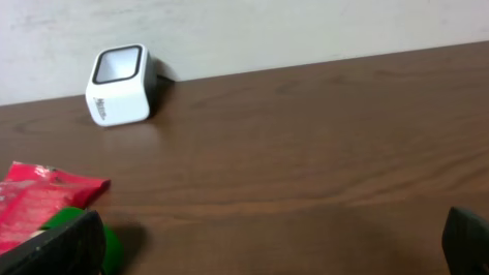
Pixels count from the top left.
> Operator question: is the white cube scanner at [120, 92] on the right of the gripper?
no
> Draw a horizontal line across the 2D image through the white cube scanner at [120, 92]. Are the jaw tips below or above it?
The jaw tips appear below the white cube scanner at [120, 92] in the 2D image.
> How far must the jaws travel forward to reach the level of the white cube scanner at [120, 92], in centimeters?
The white cube scanner at [120, 92] is 38.0 centimeters ahead.
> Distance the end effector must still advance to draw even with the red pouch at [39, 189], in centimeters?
20.6 centimeters along the approach axis.
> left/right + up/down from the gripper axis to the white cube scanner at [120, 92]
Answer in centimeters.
To center the white cube scanner at [120, 92] on the tool axis, the gripper moves 21.8 centimeters left and 9.6 centimeters down.
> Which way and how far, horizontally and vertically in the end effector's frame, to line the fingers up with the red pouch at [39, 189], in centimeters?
In the tool frame, pointing the fingers straight at the red pouch at [39, 189] calls for a shift of 23.7 centimeters left and 13.8 centimeters down.
